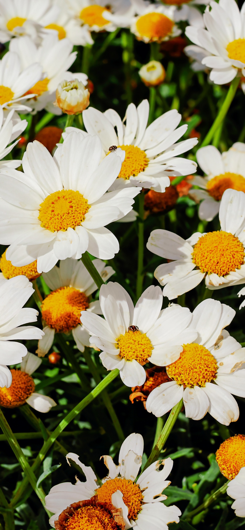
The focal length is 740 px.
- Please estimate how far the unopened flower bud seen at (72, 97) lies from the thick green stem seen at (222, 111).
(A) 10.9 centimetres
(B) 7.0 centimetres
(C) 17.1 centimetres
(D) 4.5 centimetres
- (B)
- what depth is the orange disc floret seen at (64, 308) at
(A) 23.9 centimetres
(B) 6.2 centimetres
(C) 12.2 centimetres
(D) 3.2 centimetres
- (A)
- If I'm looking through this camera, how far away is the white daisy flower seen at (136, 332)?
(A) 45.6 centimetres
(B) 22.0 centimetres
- (B)
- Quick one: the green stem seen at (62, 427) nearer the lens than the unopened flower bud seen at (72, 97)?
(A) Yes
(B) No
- (A)
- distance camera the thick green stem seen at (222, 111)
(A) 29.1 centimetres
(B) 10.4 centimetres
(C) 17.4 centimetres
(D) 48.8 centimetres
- (A)
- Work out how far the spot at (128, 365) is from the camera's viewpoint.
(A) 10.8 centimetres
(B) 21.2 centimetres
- (B)
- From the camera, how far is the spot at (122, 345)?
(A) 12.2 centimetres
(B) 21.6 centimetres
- (B)
